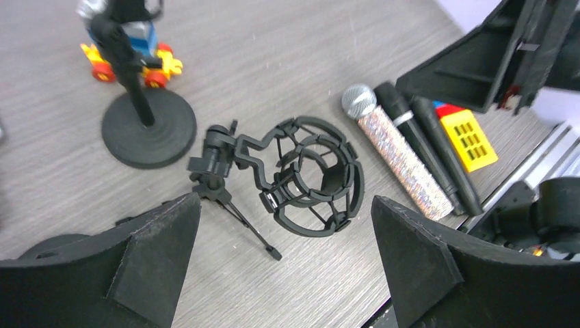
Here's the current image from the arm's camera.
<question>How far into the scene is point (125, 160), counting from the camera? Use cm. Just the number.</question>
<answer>35.5</answer>
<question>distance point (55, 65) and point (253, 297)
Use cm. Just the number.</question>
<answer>39.0</answer>
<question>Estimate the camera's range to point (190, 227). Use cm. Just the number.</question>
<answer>13.6</answer>
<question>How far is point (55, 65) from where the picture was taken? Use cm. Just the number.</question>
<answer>38.1</answer>
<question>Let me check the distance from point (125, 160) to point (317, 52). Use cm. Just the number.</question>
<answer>33.7</answer>
